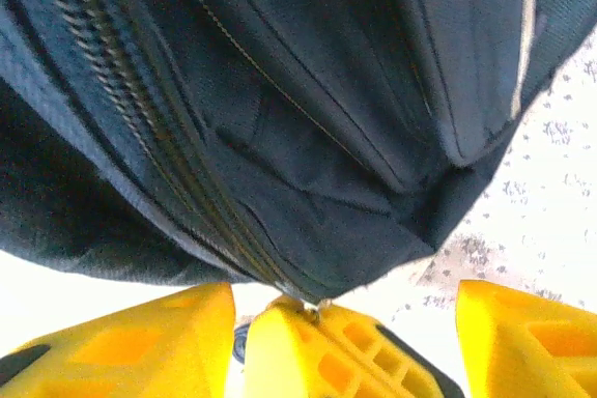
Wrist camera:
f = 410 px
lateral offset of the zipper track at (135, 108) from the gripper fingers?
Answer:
Left 3.4 cm.
